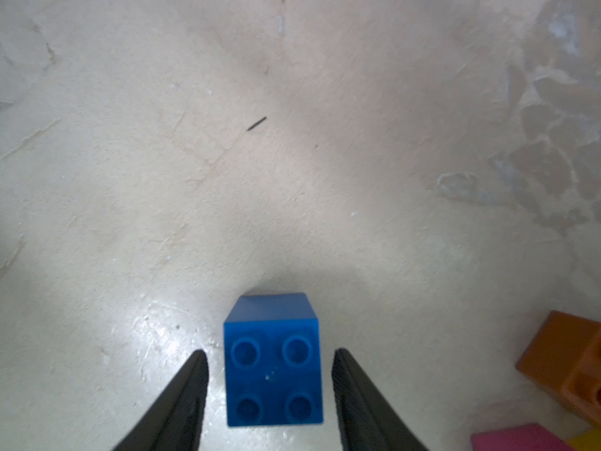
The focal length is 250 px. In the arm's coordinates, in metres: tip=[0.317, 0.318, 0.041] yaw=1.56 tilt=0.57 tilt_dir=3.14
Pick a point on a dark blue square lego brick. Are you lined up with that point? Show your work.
Dark blue square lego brick: at (272, 363)
Spot straight below the gripper: (271, 368)
Gap right in the image: about 0.000 m
Gap up in the image: about 0.007 m
Image right, in the arm's axes = (cos(yaw), sin(yaw)) = (cos(1.56), sin(1.56)) = (0.011, 1.000)
Image up, in the arm's axes = (-sin(yaw), cos(yaw)) = (-1.000, 0.011)
Move = gap right * image right + gap up * image up = 0.000 * (0.011, 1.000) + 0.007 * (-1.000, 0.011) = (-0.007, 0.000) m
New position = tip + move = (0.317, 0.318) + (-0.007, 0.000) = (0.310, 0.318) m
Length of the move = sqrt((-0.007)^2 + 0.000^2) = 0.007 m
Lined up (within 0.02 m)? 0.007 < 0.02, so yes
